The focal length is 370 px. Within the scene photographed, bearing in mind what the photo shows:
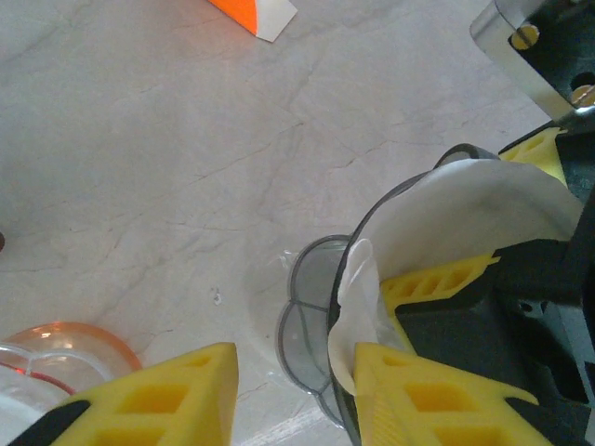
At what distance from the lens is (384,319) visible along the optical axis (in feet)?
0.420

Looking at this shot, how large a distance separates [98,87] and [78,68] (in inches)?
0.78

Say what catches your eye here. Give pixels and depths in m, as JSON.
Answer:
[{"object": "white coffee filter", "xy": [465, 204], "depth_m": 0.115}, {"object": "grey smoked dripper", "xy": [367, 232], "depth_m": 0.104}]

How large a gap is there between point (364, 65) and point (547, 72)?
0.281m

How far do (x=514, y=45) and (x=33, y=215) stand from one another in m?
0.276

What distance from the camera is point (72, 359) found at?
23.2 centimetres

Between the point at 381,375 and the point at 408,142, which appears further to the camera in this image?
the point at 408,142

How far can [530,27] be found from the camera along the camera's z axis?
0.082 metres

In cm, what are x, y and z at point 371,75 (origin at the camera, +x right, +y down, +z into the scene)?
(7.5, -14.1, 34.3)

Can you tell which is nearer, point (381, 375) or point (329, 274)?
point (381, 375)

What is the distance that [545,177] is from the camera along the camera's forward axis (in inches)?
4.47

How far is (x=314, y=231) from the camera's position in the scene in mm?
298

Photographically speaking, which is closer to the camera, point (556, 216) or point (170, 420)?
point (170, 420)

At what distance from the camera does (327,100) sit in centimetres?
32.4

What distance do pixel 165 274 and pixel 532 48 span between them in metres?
0.239

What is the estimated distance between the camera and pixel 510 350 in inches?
3.93

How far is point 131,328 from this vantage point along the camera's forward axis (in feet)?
0.807

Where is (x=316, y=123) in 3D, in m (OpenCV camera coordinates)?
(0.021, -0.088, 0.317)
